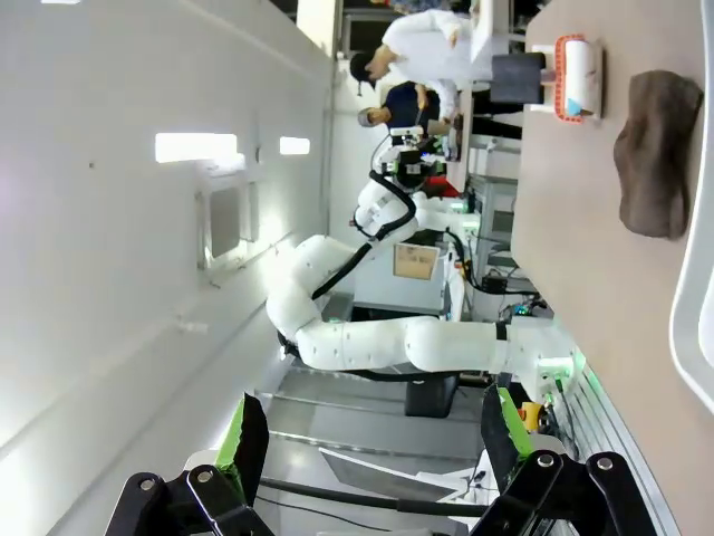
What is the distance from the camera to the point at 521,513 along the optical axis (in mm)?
73

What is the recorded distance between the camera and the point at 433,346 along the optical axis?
819 millimetres
